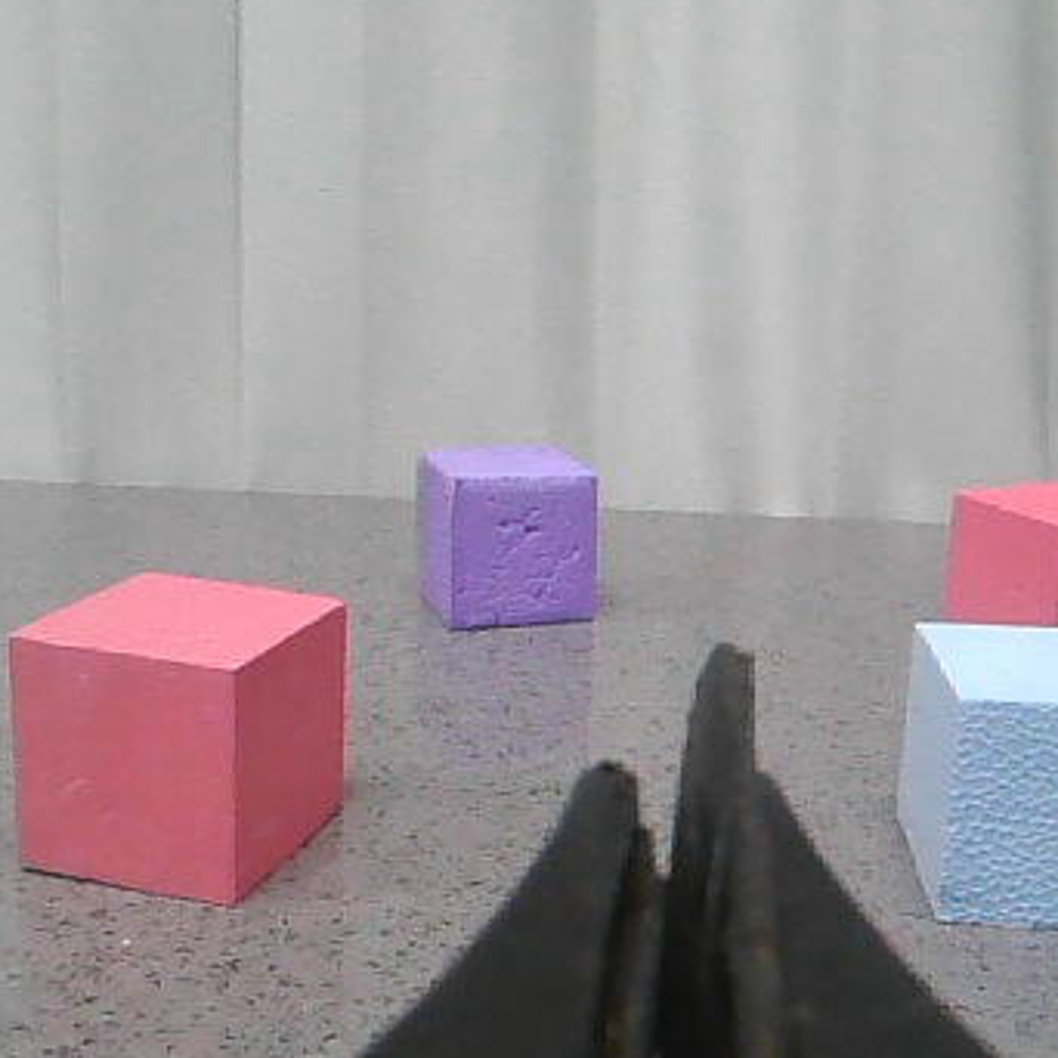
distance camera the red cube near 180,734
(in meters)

0.361

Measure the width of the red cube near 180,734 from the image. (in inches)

3.2

